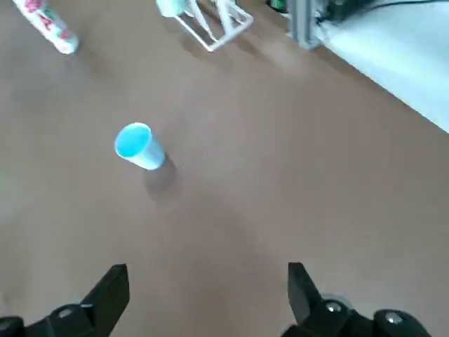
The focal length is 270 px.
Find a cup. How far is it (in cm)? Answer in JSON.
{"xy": [147, 151], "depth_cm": 51.3}
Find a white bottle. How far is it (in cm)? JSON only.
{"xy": [47, 22], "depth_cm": 73.4}
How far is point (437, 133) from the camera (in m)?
0.461
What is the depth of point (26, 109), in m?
0.779
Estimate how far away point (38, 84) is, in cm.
81.0
